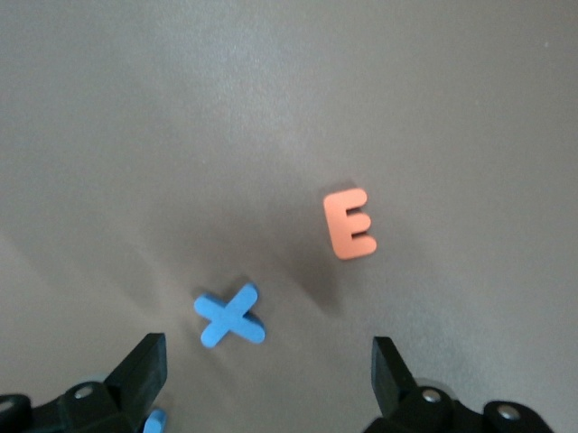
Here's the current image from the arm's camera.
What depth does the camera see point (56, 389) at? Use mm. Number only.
183
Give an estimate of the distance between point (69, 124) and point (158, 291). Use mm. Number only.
93
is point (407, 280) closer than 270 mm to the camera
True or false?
True
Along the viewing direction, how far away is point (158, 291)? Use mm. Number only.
178
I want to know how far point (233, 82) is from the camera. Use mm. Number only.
166
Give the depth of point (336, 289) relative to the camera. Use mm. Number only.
178
